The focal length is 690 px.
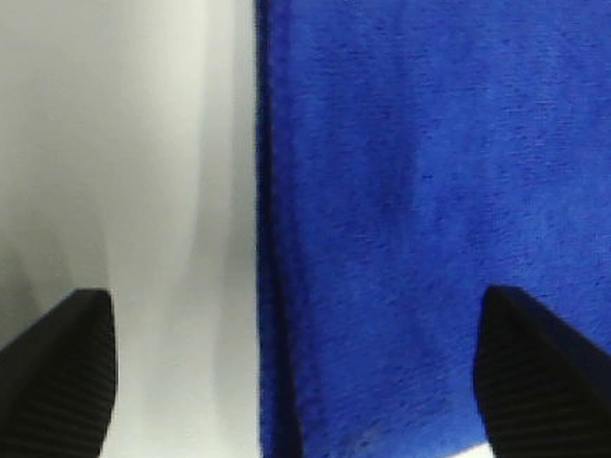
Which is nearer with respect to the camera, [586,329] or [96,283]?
[96,283]

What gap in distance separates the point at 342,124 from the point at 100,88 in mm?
49

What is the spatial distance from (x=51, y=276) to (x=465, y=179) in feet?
0.305

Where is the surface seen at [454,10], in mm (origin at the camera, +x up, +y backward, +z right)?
(49, -153, 34)

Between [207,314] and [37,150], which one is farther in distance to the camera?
[207,314]

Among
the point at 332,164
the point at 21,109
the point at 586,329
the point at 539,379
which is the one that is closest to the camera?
the point at 539,379

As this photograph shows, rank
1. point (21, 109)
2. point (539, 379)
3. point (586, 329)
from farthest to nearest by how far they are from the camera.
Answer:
1. point (586, 329)
2. point (21, 109)
3. point (539, 379)

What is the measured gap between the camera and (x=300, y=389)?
14.5cm

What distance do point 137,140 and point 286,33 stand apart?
0.036 m

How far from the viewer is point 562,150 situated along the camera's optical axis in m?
0.178

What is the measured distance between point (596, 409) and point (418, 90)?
0.279 ft

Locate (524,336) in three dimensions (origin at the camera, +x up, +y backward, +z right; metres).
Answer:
(-0.015, -0.103, 0.031)

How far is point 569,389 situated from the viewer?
9.1 cm

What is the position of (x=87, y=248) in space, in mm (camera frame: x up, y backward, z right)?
(-4, -131, -41)

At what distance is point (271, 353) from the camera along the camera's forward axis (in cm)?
14.4

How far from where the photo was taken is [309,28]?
0.135 m

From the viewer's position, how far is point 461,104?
15.9 cm

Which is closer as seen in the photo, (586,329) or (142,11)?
(142,11)

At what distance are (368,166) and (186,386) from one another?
59mm

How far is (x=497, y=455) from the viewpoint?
117mm

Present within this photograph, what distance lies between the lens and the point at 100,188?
130 millimetres

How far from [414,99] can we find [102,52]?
0.221 ft

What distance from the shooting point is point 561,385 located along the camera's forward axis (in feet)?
0.305
